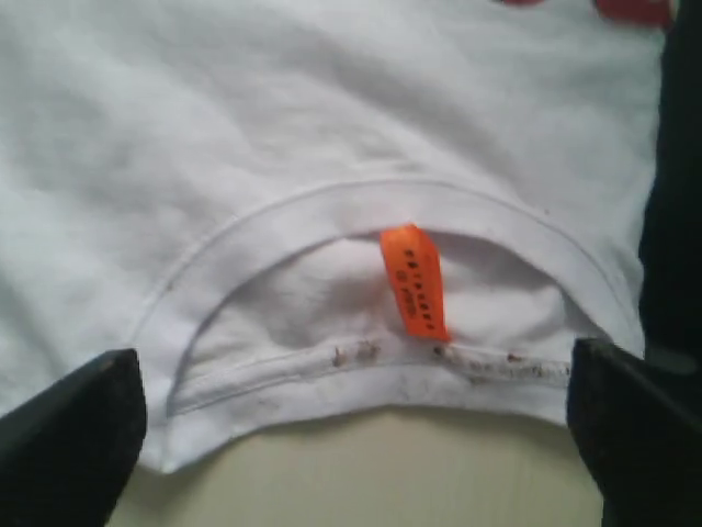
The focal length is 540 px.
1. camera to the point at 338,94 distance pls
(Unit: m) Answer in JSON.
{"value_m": 0.188}
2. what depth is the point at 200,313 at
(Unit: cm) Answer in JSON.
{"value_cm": 18.4}
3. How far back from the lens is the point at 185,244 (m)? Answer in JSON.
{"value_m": 0.183}
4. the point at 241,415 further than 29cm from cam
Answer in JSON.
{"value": false}
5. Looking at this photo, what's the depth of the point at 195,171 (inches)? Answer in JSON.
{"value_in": 7.1}
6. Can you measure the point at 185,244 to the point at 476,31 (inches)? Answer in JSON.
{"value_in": 5.4}
